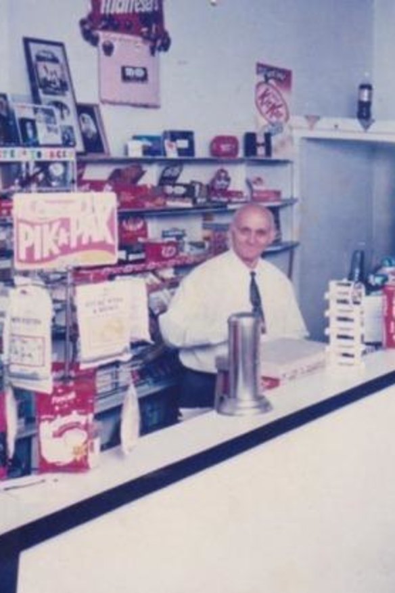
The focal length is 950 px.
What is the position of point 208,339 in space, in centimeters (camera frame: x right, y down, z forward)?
(6, 23, 505)

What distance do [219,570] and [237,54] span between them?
17.9ft

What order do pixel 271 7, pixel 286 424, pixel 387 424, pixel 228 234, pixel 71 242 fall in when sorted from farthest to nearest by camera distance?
pixel 271 7
pixel 228 234
pixel 387 424
pixel 286 424
pixel 71 242

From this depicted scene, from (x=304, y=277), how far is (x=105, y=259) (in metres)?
5.81

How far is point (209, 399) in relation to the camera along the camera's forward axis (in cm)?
521

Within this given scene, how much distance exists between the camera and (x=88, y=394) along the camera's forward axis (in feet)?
7.39

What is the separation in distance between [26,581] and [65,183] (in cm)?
333

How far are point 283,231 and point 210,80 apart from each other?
1455 mm

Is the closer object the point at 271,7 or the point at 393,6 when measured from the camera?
the point at 271,7

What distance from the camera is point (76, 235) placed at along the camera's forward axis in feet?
7.42

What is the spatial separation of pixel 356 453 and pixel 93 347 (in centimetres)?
140

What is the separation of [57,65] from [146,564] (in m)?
3.89

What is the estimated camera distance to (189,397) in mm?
5258

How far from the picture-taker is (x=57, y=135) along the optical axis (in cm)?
533

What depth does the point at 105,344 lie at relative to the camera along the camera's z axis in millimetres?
2289

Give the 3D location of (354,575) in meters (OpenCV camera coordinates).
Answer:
(0.55, 0.98, 3.34)

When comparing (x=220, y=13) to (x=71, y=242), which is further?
(x=220, y=13)

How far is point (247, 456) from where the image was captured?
2.72m

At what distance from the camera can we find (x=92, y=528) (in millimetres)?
2203

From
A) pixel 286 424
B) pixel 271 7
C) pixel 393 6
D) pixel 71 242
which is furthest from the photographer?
pixel 393 6

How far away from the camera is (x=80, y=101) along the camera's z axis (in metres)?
5.91

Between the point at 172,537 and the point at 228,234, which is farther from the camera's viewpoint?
the point at 228,234

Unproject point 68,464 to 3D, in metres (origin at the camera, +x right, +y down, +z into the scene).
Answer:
(-0.31, 0.40, 2.26)
